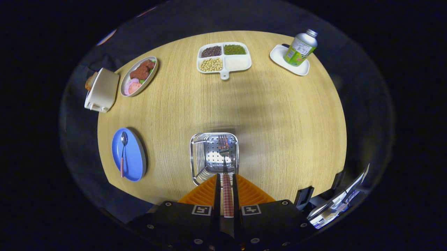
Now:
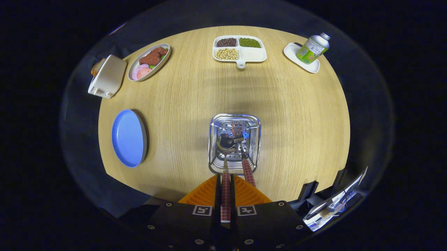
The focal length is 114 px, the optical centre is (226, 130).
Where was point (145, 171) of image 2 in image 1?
[144, 183]
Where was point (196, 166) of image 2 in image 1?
[188, 177]
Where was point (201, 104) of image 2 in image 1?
[188, 118]
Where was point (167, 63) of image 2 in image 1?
[155, 77]
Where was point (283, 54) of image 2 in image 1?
[270, 58]
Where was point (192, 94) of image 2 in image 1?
[179, 108]
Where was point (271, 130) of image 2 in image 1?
[258, 141]
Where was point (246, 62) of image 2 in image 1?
[230, 72]
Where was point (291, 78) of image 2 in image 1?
[278, 84]
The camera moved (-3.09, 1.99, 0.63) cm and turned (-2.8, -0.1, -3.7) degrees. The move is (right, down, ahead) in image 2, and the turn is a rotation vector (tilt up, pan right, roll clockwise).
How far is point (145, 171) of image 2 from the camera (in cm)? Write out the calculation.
Match in image 1: (144, 183)
Lens distortion: too large to triangulate
Depth ≈ 28.2 cm
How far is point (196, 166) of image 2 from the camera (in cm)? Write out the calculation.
Match in image 1: (188, 177)
Lens distortion: too large to triangulate
Depth ≈ 26.6 cm
